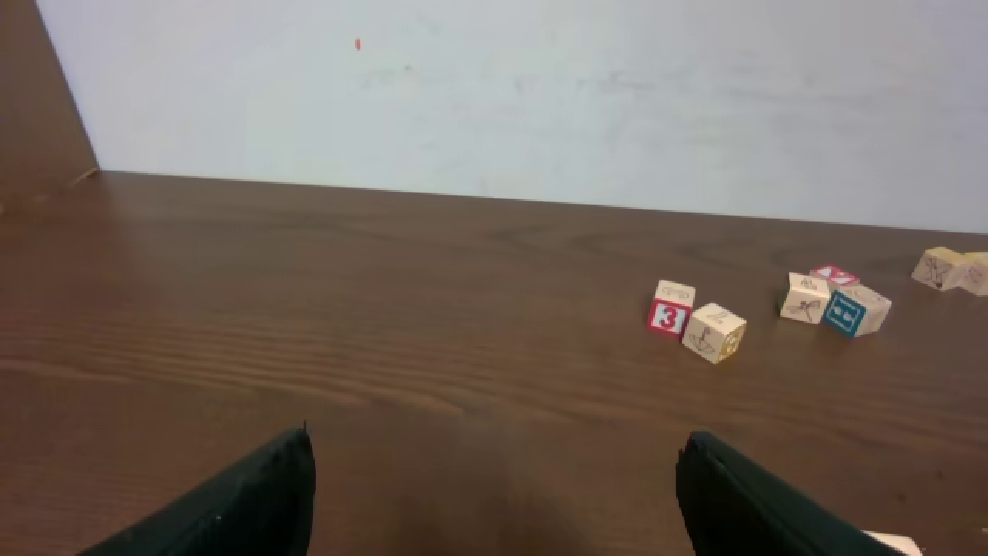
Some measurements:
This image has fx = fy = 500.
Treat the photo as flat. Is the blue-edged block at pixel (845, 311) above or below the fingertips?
In the photo, the blue-edged block at pixel (845, 311) is above the fingertips.

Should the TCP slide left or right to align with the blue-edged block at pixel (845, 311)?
I'm going with right.

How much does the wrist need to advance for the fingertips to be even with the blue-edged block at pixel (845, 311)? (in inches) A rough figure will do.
About 11 inches.

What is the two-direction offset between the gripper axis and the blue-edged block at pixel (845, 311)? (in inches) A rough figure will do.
It's 11 inches right and 5 inches down.

